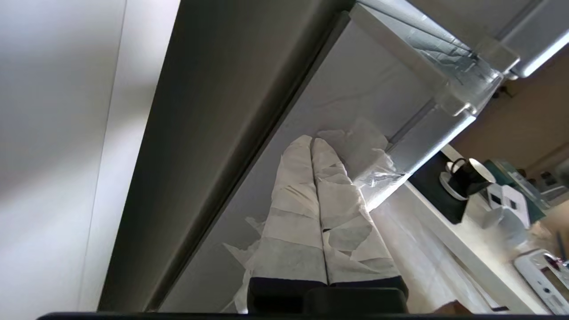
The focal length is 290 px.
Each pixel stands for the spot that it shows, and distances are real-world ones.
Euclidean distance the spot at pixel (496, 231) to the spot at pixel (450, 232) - 0.162 m
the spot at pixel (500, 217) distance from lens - 0.779 m
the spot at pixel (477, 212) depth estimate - 0.818 m
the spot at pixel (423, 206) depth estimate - 0.709 m
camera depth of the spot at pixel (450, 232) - 0.708 m
